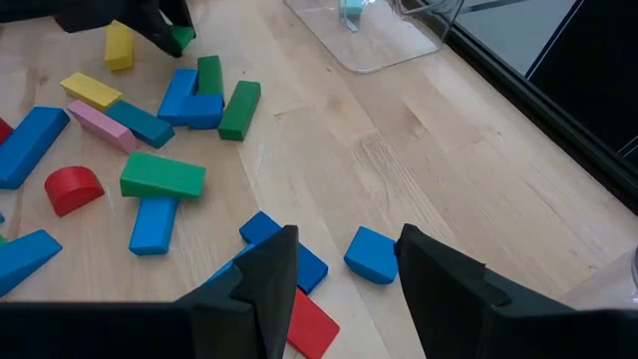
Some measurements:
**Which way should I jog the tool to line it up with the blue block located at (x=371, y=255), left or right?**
right

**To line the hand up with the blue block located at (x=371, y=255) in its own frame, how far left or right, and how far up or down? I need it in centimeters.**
2.6 right and 7.6 down

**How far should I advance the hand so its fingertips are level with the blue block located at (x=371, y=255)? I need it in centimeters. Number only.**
10.5

